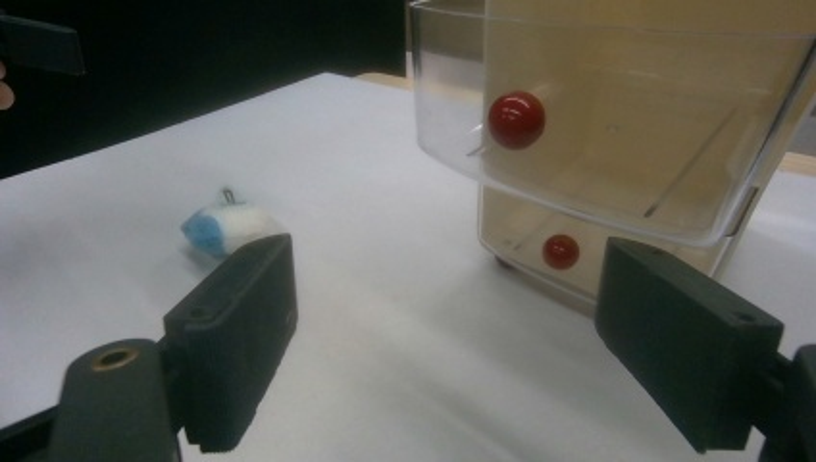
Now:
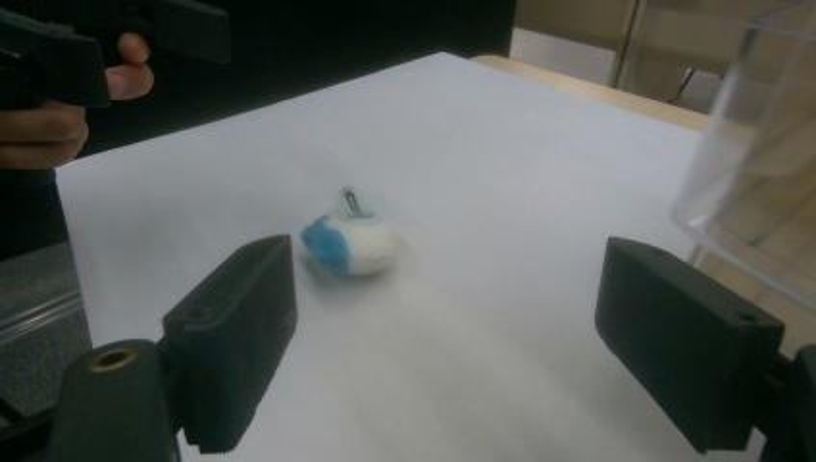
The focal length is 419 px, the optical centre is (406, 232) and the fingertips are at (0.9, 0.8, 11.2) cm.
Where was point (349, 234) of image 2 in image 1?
[222, 218]
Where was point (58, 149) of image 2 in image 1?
out of view
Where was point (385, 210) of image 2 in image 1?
[262, 201]
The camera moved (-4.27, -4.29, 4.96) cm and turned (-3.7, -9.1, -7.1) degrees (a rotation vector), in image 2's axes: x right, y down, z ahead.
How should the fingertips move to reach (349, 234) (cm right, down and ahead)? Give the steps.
In image 1: (222, 218)
Lens distortion: small
With the camera's turn undone = (222, 218) rotated by (3.7, 9.1, 7.1) degrees = (300, 175)
Disparity in y = 175 - 234 = -59 px
Pixels from centre = 175 - 232 = -57 px
Depth = (focal length * move down - pixels from centre * move ahead) / disparity = (419 * (-4.29) - (-57) * 4.96) / (-59) = (-1797.51 - (-282.72)) / (-59) = -1514.79 / (-59) = 25.7 cm
Right of the camera = (x - centre x) * depth / focal length = (349 - 406) * 25.7 / 419 = -3.5 cm
Down from the camera = (y - centre y) * depth / focal length = (234 - 232) * 25.7 / 419 = 0.1 cm
Offset = (right, down, depth) - fingertips = (-3.5, 0.1, 25.7) - (0.9, 0.8, 11.2) = (-4.4, -0.7, 14.5) cm
Between the fingers? no
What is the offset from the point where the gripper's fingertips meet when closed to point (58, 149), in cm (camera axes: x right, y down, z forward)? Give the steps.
In image 1: out of view, so can't triangulate
Depth: about 22.7 cm
Right of the camera: about -19.0 cm
Down from the camera: about -4.6 cm
Offset = (right, down, depth) - fingertips = (-19.0, -4.6, 22.7) - (0.9, 0.8, 11.2) = (-19.9, -5.4, 11.5) cm
Between the fingers? no
